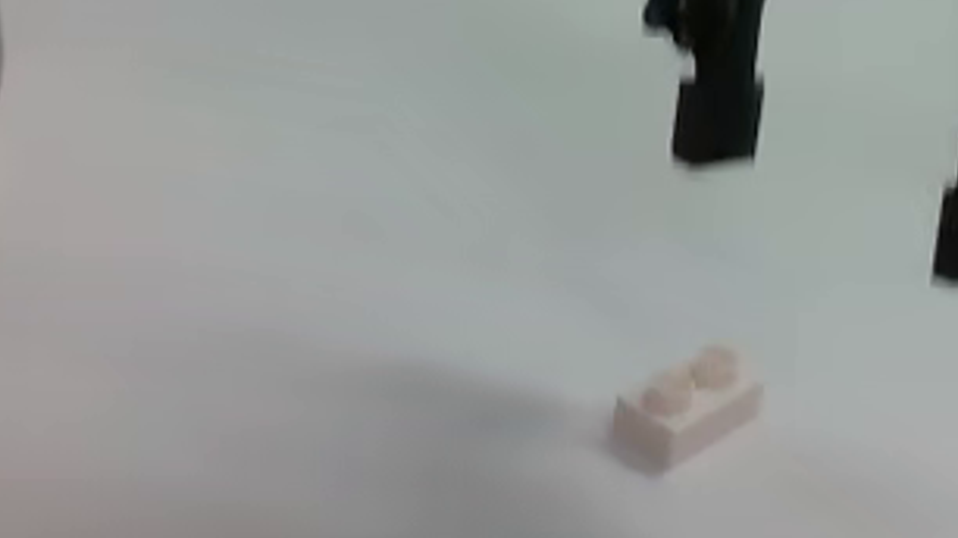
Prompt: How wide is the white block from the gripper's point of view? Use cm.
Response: 1.7 cm

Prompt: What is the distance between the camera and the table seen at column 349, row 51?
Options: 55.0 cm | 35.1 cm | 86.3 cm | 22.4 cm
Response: 55.0 cm

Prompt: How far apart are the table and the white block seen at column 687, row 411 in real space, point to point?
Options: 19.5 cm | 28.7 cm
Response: 19.5 cm

